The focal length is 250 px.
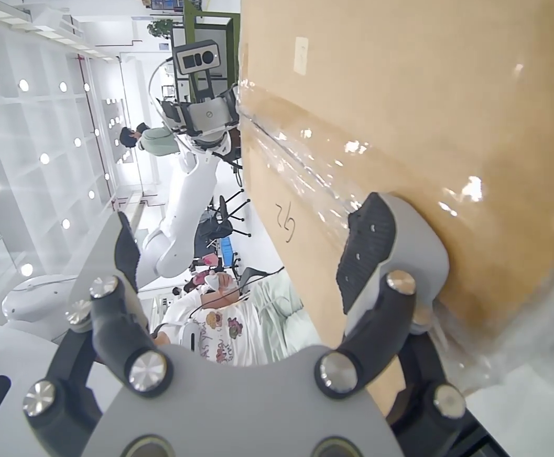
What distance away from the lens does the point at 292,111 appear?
168mm

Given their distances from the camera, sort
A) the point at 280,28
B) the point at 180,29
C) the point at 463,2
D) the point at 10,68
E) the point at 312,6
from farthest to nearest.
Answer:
the point at 10,68, the point at 180,29, the point at 280,28, the point at 312,6, the point at 463,2

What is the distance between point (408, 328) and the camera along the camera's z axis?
0.074 metres

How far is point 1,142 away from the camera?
364.9 cm

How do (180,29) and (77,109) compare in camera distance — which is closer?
(180,29)

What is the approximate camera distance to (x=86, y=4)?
416.8 centimetres

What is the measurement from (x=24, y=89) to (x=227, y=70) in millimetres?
5425

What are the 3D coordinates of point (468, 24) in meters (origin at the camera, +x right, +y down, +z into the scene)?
(0.056, -0.058, 0.064)

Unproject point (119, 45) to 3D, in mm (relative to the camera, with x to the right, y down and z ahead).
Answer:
(-3812, -4400, 5115)

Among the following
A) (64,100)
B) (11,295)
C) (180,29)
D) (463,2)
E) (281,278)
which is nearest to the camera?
(463,2)

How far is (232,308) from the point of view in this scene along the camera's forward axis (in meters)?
1.074

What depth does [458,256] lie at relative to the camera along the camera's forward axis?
0.084 meters

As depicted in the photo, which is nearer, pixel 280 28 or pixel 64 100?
pixel 280 28

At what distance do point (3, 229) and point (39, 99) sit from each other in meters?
2.757

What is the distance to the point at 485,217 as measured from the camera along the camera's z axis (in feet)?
0.254

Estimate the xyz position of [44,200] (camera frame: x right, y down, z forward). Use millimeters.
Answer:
(-4812, -527, 4582)

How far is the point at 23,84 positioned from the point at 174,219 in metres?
6.521

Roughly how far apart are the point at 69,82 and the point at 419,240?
799.7 centimetres

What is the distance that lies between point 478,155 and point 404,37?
4.9 centimetres

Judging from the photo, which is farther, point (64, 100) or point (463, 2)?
point (64, 100)

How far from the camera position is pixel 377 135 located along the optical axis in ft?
0.349

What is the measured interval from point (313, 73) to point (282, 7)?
0.203ft

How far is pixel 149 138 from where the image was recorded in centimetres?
230.9
